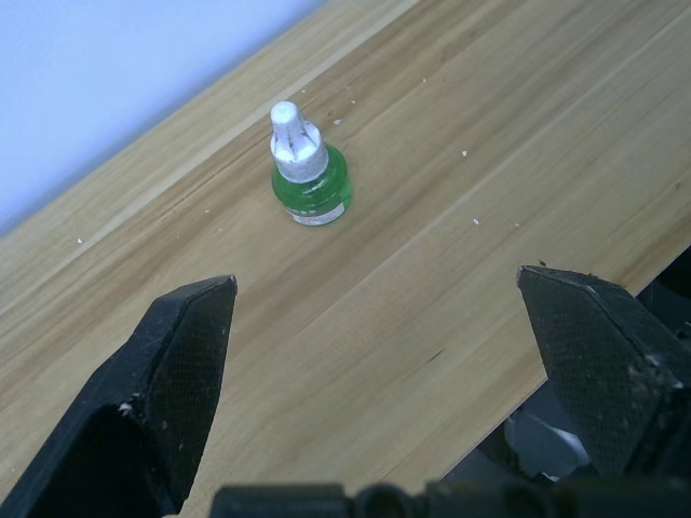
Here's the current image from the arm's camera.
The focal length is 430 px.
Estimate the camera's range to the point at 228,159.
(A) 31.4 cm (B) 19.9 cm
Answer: A
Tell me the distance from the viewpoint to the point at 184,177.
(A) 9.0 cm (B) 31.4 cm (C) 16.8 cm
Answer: B
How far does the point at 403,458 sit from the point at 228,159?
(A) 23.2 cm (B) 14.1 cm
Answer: A
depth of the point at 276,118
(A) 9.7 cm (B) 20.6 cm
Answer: B
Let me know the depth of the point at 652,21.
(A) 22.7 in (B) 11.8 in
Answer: B
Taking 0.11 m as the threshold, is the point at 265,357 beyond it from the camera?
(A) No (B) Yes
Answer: B
